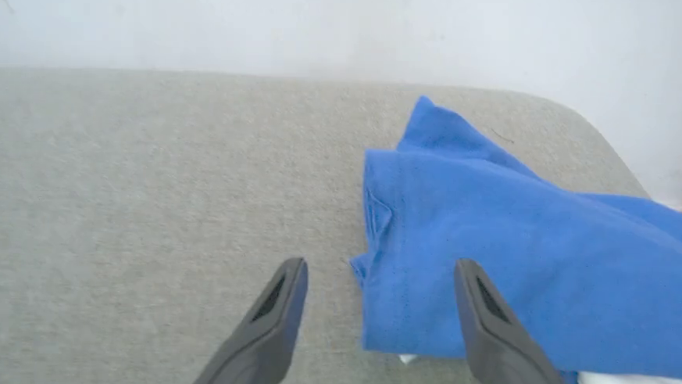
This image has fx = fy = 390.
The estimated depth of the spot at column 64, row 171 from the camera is 23 cm.
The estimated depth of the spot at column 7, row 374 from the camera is 15 cm.
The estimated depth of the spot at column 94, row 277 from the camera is 18 cm.
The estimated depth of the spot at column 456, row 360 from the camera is 16 cm.
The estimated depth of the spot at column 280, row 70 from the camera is 46 cm.
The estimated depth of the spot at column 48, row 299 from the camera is 17 cm.
